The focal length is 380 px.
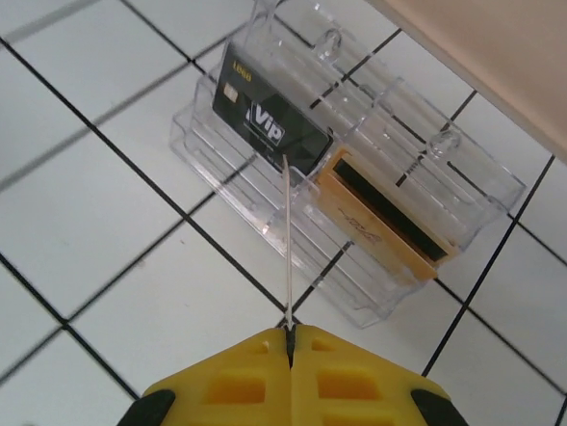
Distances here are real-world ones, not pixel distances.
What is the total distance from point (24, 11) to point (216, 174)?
8.17 inches

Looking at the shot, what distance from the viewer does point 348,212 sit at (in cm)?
24.0

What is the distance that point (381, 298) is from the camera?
11.02 inches

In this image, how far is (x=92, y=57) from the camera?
30.0cm

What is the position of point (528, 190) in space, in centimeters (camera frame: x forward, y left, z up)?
(35.0, -22.7, 2.1)

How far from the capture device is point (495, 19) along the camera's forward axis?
35.9 centimetres

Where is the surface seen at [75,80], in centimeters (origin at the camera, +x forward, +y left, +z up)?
(29.0, 16.1, 10.2)

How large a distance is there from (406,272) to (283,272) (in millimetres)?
85

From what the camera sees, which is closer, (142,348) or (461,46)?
(142,348)

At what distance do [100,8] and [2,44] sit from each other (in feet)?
0.267

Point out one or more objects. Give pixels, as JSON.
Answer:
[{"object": "clear box", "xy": [360, 119]}]

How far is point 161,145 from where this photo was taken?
0.940ft

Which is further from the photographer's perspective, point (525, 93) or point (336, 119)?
point (525, 93)

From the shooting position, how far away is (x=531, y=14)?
13.34 inches

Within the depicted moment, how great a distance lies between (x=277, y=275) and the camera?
0.887 ft

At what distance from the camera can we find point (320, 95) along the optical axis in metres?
0.234

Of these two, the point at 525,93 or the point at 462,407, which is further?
the point at 525,93

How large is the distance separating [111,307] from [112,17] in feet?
0.792
